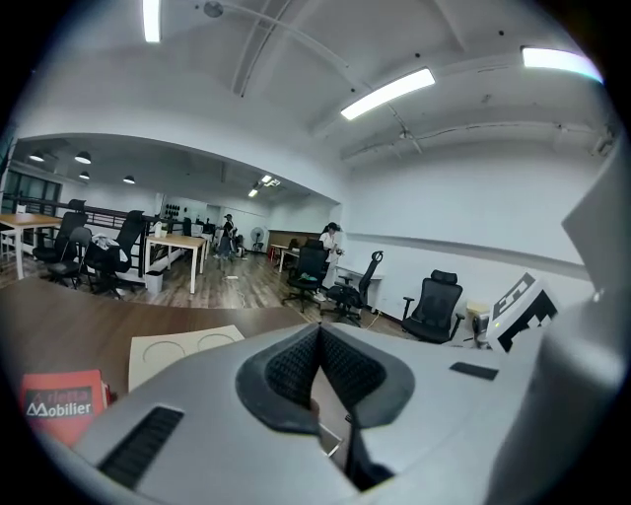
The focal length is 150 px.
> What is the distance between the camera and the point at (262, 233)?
Approximately 543.0 centimetres.
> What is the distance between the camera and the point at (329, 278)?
Approximately 322.9 centimetres.
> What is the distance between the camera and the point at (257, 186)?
Approximately 446.1 centimetres.
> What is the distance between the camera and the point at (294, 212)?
Approximately 505.9 centimetres.
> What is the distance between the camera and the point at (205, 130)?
Approximately 148.7 centimetres.
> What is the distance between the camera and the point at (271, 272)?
Approximately 395.8 centimetres.
